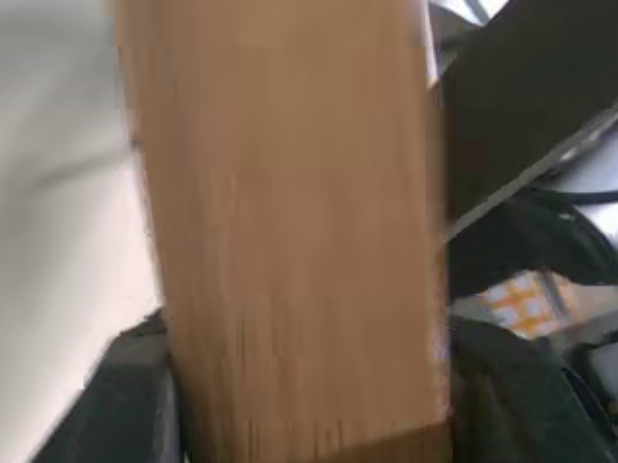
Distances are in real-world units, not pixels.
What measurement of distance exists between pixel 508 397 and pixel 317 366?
0.75 inches

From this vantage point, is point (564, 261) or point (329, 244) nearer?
point (329, 244)

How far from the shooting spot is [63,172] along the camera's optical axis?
0.30m

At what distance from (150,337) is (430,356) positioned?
0.03 metres

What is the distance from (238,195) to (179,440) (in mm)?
29

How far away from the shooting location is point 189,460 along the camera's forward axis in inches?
3.35

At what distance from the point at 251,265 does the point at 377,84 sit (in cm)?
2.0

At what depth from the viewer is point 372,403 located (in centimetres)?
7.6

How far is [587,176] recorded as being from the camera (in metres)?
0.33

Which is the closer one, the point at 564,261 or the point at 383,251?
the point at 383,251

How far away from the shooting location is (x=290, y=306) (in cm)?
7.3

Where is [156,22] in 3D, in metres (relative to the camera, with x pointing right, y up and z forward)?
(-0.014, 0.020, 0.073)

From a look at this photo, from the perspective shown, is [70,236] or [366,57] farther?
[70,236]

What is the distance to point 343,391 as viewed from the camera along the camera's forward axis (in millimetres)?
76

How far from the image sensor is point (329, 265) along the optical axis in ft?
0.24

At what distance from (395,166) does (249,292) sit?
0.02 m

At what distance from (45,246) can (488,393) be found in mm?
235

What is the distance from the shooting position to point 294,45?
0.232 feet

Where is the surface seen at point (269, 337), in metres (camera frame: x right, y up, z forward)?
(-0.004, -0.010, 0.074)

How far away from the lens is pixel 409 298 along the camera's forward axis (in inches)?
2.91

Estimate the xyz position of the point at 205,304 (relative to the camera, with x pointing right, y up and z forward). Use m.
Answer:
(-0.010, -0.007, 0.074)
